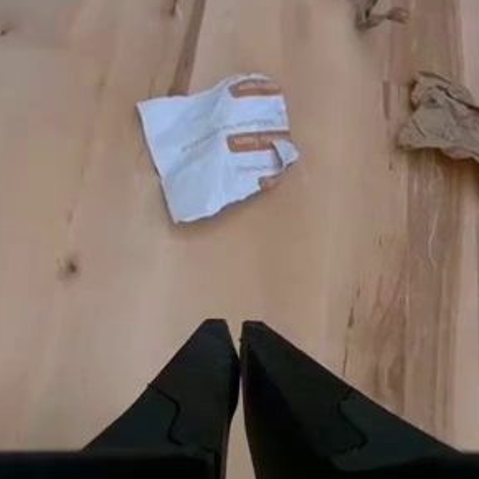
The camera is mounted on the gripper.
Query: Locate the white paper at (222,146) first; is the brown paper scrap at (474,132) on its left or right side in the image?
Result: right
Query: With the gripper fingers opening to 2.2 in, is the white paper at (222,146) narrow enough to fit between them? True or false?
Result: false
